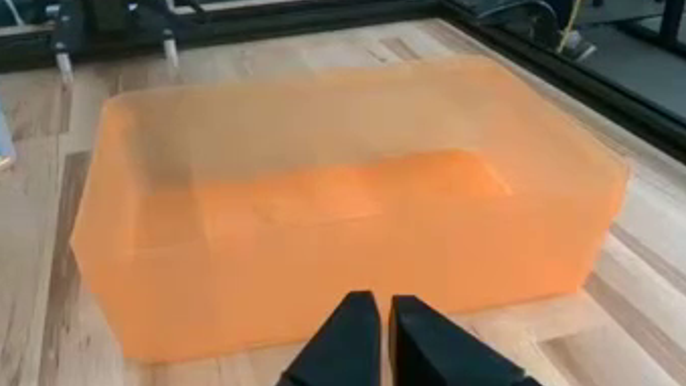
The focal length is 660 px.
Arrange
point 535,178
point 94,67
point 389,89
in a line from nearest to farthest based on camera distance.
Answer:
point 535,178 → point 389,89 → point 94,67

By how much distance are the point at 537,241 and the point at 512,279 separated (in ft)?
0.080

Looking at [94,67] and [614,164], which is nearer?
[614,164]

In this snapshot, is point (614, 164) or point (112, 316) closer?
point (112, 316)

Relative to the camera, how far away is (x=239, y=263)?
276 mm

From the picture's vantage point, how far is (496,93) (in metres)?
0.431

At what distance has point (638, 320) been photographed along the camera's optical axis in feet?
1.039

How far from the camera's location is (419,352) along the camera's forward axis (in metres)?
0.081

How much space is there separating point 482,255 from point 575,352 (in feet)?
0.199

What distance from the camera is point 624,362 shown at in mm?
292

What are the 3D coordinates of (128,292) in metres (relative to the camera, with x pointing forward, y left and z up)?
(0.272, 0.090, -0.042)

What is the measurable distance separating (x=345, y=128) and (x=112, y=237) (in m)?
0.178

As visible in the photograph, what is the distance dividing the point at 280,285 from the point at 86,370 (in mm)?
101

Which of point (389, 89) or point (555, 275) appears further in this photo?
point (389, 89)

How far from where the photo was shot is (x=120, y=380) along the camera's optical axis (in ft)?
0.959

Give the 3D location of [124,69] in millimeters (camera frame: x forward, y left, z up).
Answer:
(656, 220, 124)

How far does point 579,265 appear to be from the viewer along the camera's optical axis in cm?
32.5

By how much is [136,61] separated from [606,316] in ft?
1.755

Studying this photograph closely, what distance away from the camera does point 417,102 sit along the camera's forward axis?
0.453 m

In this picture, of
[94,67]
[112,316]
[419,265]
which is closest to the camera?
[112,316]

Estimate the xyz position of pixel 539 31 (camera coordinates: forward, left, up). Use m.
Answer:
(0.691, -0.204, 0.168)

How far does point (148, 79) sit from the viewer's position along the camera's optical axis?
63.1cm

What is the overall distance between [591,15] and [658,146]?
3395 millimetres
